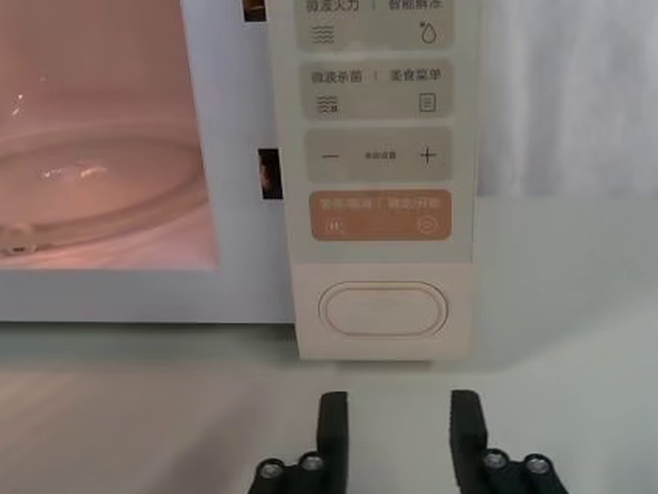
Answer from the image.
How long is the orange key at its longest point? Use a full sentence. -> End to end, the orange key spans about 2.2 inches.
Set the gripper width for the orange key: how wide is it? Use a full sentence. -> The orange key has a width of 0.9 inches.
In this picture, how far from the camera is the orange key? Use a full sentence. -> The depth of the orange key is 9.9 inches.
